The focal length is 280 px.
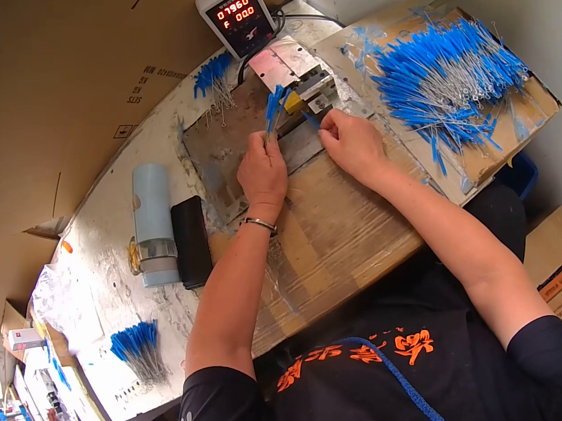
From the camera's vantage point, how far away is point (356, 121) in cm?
35.6

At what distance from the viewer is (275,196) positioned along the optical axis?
40.3cm

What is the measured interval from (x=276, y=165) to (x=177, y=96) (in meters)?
0.366

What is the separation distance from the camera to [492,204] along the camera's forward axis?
323 millimetres

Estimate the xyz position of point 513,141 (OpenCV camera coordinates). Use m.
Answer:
(0.387, -0.123, 0.331)

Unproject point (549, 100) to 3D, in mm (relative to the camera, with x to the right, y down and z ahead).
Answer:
(486, -216, 294)

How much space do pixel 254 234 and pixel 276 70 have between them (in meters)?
0.290

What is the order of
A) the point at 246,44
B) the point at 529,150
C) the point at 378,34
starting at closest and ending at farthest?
the point at 378,34
the point at 246,44
the point at 529,150

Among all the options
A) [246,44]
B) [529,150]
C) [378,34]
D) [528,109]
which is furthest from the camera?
[529,150]

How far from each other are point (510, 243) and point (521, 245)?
2.9 cm

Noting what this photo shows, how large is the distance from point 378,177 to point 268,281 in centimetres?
23.9

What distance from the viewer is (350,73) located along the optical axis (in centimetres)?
44.1

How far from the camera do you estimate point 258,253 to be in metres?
0.360

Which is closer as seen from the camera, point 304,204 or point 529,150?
point 304,204

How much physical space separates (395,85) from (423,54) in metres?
0.076

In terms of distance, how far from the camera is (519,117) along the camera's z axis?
1.094ft

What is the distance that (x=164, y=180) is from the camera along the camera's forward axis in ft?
1.709

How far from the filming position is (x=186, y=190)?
528 millimetres

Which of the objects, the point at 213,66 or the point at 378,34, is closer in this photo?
the point at 378,34

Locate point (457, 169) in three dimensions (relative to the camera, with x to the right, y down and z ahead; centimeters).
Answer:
(27.2, -6.6, 36.2)

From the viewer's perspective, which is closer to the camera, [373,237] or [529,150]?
[373,237]

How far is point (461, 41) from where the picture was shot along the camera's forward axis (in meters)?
0.316

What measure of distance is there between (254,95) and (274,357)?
48.4 centimetres
